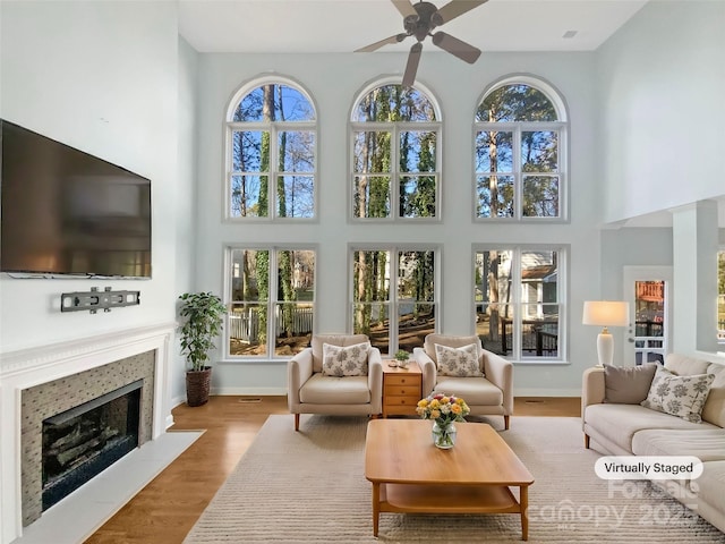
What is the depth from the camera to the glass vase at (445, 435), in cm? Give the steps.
Edges: (444, 423), (444, 449)
True size across the line of sight: about 18.8 cm
Size in the image = 449 - 423 = 26 px
Focal length: about 380 px
Depth = focal length * true size / size in the image = 380 * 18.8 / 26 = 274.8 cm
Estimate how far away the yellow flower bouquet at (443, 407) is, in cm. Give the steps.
Edges: (417, 405), (469, 413)
True size across the line of sight: about 37.7 cm
Size in the image = sqrt((469 - 417)^2 + (413 - 405)^2) = 53 px
Depth = focal length * true size / size in the image = 380 * 37.7 / 53 = 270.3 cm
